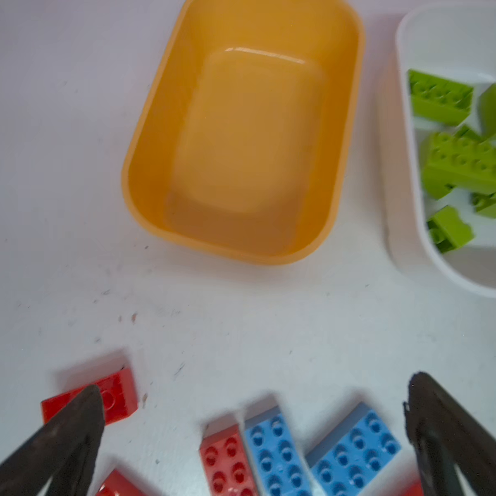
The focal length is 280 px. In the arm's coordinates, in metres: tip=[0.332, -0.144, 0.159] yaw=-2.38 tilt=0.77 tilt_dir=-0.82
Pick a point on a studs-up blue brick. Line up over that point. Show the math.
Studs-up blue brick: pixel (275, 457)
Going straight down, the gripper lands at: (228, 363)
Gap right in the image ≈ 0.034 m
Gap up in the image ≈ -0.059 m
Image right, in the arm's axes = (cos(yaw), sin(yaw)) = (cos(-2.38), sin(-2.38)) = (-0.724, -0.690)
Image up, in the arm's axes = (-sin(yaw), cos(yaw)) = (0.690, -0.724)
Move = gap right × image right + gap up × image up = 0.034 × (-0.724, -0.690) + (-0.059) × (0.690, -0.724) = (-0.065, 0.019) m
Goal = tip + move = (0.332, -0.144) + (-0.065, 0.019) = (0.267, -0.125) m
Length of the move = √((-0.065)² + 0.019²) = 0.068 m
Lined up already (within 0.02 m)? 0.068 ≥ 0.02, so no
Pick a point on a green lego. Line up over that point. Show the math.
Green lego: pixel (440, 97)
Going straight down, the gripper lands at: (228, 363)
Gap right in the image ≈ 0.208 m
Gap up in the image ≈ 0.226 m
Image right, in the arm's axes = (cos(yaw), sin(yaw)) = (cos(-2.38), sin(-2.38)) = (-0.724, -0.690)
Image up, in the arm's axes = (-sin(yaw), cos(yaw)) = (0.690, -0.724)
Move = gap right × image right + gap up × image up = 0.208 × (-0.724, -0.690) + 0.226 × (0.690, -0.724) = (0.005, -0.307) m
Goal = tip + move = (0.332, -0.144) + (0.005, -0.307) = (0.337, -0.451) m
Length of the move = √(0.005² + (-0.307)²) = 0.307 m
Lined up already (within 0.02 m)? 0.307 ≥ 0.02, so no
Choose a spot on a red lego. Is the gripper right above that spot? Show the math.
Red lego: pixel (230, 479)
Going straight down, the gripper lands at: (228, 363)
Gap right in the image ≈ 0.002 m
Gap up in the image ≈ -0.072 m
Image right, in the arm's axes = (cos(yaw), sin(yaw)) = (cos(-2.38), sin(-2.38)) = (-0.724, -0.690)
Image up, in the arm's axes = (-sin(yaw), cos(yaw)) = (0.690, -0.724)
Move = gap right × image right + gap up × image up = 0.002 × (-0.724, -0.690) + (-0.072) × (0.690, -0.724) = (-0.051, 0.051) m
Goal = tip + move = (0.332, -0.144) + (-0.051, 0.051) = (0.281, -0.093) m
Length of the move = √((-0.051)² + 0.051²) = 0.072 m
Lined up (within 0.02 m)? 0.072 ≥ 0.02, so no
